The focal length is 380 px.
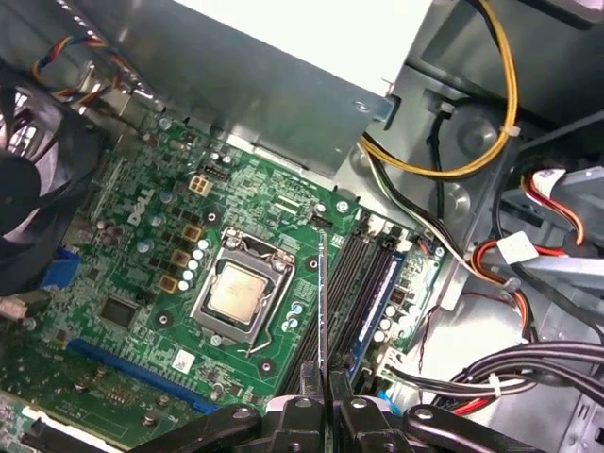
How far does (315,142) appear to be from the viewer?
194mm

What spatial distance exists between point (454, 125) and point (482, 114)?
2.2 centimetres

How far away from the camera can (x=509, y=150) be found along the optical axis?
0.264 meters

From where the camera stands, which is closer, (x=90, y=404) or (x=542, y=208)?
(x=90, y=404)

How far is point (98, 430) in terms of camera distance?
0.175 meters

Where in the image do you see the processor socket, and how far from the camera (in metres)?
(236, 293), 0.243 metres

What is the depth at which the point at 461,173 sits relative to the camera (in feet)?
0.689

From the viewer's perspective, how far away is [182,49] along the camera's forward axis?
14.9cm

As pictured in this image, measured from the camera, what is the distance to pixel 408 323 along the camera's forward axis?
0.245 meters

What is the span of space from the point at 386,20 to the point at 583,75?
0.507 feet

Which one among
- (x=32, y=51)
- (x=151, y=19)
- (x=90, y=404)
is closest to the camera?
(x=151, y=19)

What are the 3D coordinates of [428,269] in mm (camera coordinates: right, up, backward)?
(87, -26, -254)

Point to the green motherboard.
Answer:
(142, 256)

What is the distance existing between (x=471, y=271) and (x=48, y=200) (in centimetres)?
24.9

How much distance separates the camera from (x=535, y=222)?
26.2 cm

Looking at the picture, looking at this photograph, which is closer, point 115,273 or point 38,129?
point 38,129

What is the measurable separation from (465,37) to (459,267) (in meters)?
0.145

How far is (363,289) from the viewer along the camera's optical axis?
246 mm

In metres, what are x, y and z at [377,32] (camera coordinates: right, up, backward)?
(0.023, 0.060, -0.112)
